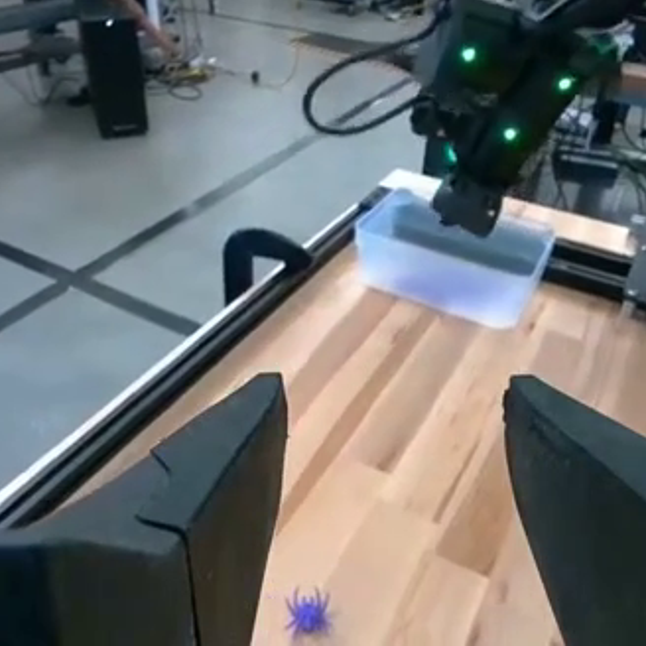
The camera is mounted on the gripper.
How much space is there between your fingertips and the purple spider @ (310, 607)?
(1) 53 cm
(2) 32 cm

2

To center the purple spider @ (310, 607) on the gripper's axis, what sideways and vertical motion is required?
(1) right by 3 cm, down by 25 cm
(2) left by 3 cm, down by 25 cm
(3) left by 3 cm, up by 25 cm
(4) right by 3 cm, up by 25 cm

2

